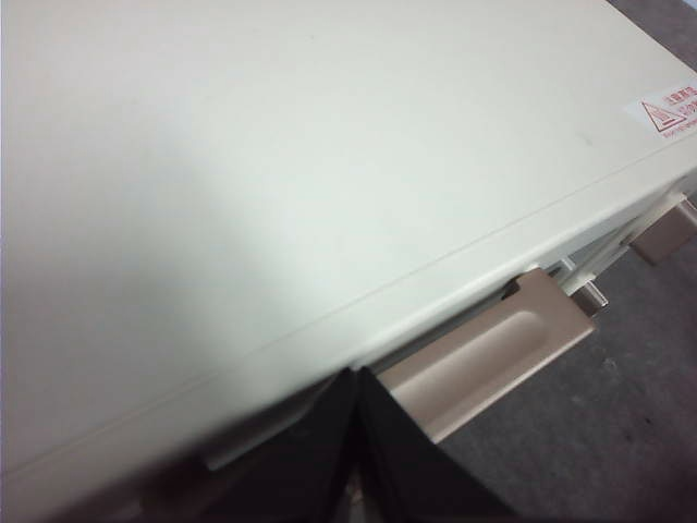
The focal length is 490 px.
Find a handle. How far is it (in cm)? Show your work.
Pixel: (496, 353)
Edge pixels: (466, 323), (512, 388)
Size in the image = √((512 − 466)² + (388 − 323)²) = 80 px
Real size ≈ 2.1 cm
Distance from the camera = focal length × real size / size in the image = 490 × 2.1 / 80 = 12.9 cm
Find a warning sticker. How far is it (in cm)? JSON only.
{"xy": [667, 109], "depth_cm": 19.9}
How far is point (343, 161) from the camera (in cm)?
15.2
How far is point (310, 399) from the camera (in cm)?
12.5
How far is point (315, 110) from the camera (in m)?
0.162
